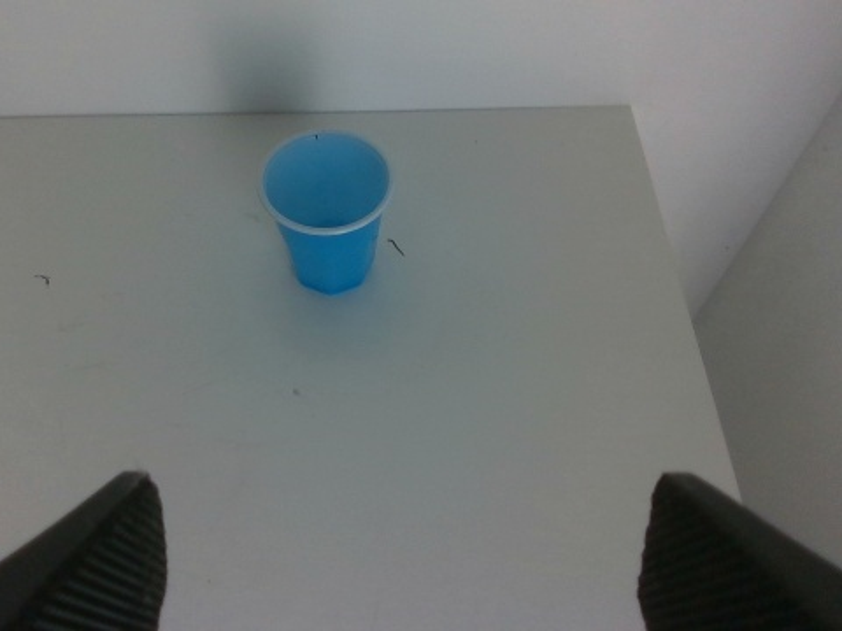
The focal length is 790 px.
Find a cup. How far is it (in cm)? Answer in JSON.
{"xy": [327, 183], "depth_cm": 46.6}
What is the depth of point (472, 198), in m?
0.514
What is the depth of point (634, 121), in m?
0.547
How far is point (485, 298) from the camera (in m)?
0.472
